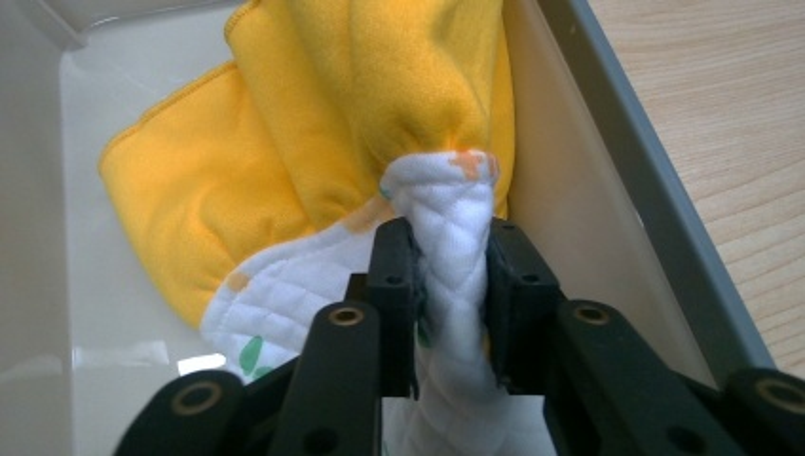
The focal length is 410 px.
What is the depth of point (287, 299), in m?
0.129
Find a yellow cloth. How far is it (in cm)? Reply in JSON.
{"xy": [361, 82], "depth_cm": 8.2}
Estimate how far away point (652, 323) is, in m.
0.100
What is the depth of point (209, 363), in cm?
15.3
